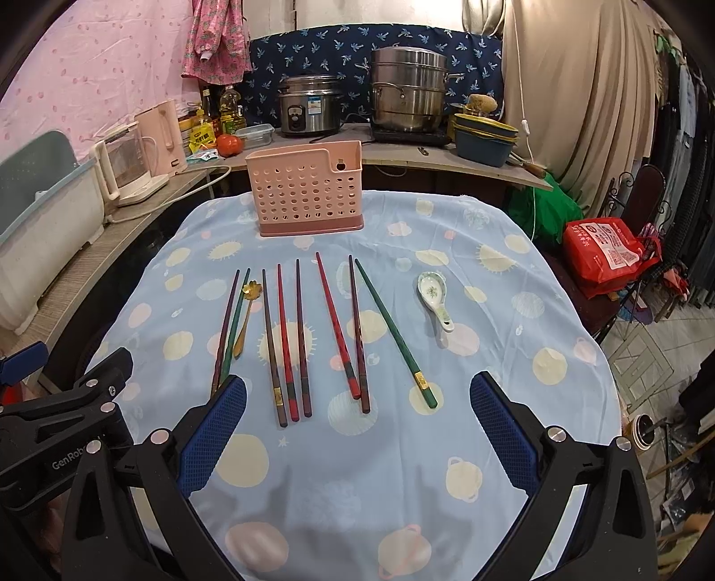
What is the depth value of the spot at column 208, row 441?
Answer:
7.4 centimeters.
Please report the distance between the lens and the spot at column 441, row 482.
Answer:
19.0 centimeters.
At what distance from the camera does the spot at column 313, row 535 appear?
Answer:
15.9 centimeters.
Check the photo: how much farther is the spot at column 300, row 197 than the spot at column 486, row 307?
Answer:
9.7 centimeters.
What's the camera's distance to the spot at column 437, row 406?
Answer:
24.4 centimeters.
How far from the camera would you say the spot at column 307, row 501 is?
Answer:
18.1 centimeters.
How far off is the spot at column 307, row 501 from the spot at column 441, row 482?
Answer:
11.3 centimeters.
